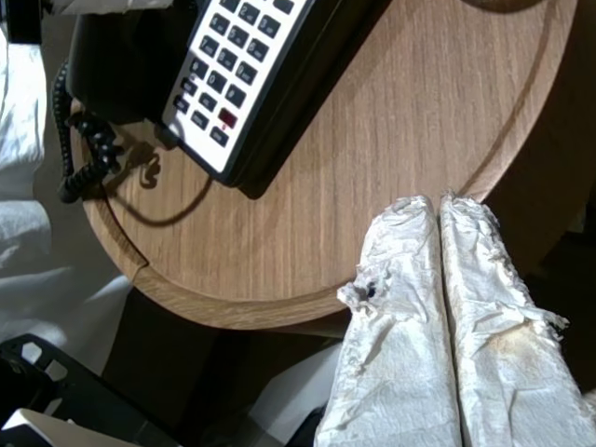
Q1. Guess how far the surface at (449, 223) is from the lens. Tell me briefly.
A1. The depth is 0.110 m.

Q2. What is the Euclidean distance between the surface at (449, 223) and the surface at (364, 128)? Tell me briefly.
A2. ~0.260 m

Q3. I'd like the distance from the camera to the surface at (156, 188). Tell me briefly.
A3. About 0.462 m from the camera.

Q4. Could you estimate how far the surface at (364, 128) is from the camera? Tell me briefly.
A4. The camera is 0.363 m from the surface at (364, 128).

